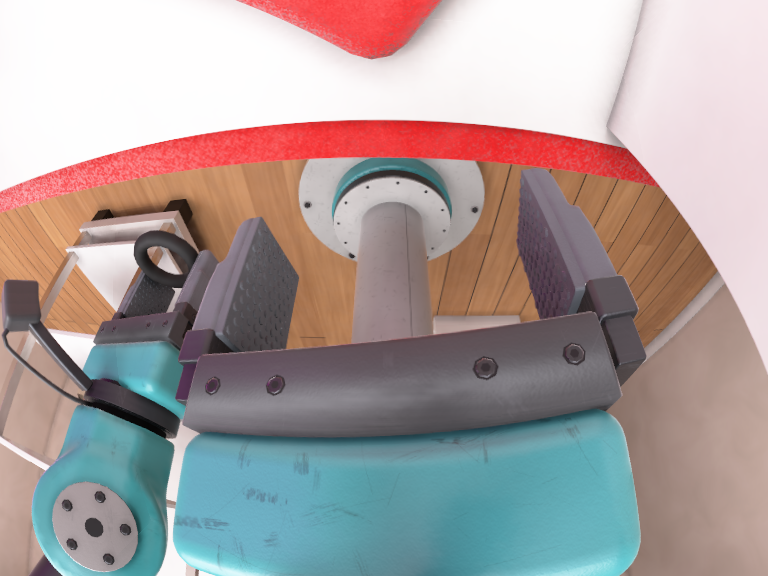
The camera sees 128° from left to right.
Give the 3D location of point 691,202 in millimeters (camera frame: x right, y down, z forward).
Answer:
(223, -62, 174)

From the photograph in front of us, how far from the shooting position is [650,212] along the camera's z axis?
0.982 metres

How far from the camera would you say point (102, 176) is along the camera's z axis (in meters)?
0.327

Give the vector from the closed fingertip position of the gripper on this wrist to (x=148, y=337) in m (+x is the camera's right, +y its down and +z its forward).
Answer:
(-0.148, 0.053, 0.046)

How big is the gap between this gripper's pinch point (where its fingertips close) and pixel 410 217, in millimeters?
716

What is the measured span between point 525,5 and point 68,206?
1582 millimetres

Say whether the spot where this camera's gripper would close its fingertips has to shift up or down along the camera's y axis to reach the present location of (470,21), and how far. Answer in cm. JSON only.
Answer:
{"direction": "up", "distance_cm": 18.9}

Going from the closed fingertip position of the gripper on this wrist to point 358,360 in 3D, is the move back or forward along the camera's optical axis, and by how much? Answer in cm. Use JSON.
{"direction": "back", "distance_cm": 6.1}

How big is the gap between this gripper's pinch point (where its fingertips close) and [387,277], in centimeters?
56.6

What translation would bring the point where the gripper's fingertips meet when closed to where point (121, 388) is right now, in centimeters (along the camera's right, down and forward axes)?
(-15.6, 8.1, 2.4)

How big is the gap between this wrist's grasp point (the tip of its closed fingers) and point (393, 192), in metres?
0.726

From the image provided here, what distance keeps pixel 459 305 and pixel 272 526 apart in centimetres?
143.4

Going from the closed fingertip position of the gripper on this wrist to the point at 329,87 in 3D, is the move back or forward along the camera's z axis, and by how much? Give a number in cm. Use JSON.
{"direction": "forward", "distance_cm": 13.2}

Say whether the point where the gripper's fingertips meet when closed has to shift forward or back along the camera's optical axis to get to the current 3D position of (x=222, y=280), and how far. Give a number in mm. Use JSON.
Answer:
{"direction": "back", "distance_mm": 25}

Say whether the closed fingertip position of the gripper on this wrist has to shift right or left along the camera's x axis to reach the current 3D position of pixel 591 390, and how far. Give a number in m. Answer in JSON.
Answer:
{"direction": "right", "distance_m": 0.033}

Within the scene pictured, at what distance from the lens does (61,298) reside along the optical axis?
1462mm

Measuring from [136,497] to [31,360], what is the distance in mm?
3505

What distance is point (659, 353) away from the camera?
1692 mm

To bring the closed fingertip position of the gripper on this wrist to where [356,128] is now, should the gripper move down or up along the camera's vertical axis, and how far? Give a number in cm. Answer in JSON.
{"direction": "up", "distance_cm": 13.2}

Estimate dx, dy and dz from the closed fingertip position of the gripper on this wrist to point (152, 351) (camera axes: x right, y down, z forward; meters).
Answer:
(-0.138, 0.059, 0.036)
